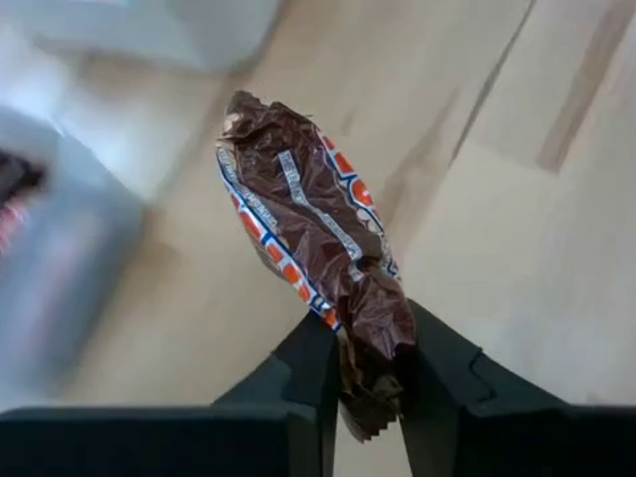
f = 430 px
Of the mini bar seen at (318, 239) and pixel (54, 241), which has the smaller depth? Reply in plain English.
For the mini bar seen at (318, 239) versus pixel (54, 241), closer to the camera is the mini bar seen at (318, 239).

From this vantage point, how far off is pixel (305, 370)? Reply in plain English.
Pixel (305, 370) appears at a camera distance of 6.8 cm.

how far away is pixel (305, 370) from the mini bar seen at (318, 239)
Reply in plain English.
The real-world distance between the mini bar seen at (318, 239) and pixel (305, 370) is approximately 3.5 cm.

